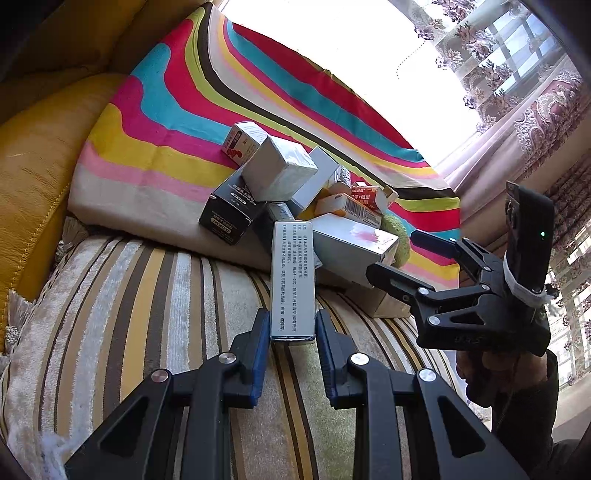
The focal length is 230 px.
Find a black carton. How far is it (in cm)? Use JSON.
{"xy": [231, 211], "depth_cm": 16.3}
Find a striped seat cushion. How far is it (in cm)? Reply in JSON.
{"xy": [124, 309], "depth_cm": 9.6}
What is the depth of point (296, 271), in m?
0.127
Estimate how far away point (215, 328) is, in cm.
11.9
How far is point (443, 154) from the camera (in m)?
0.789
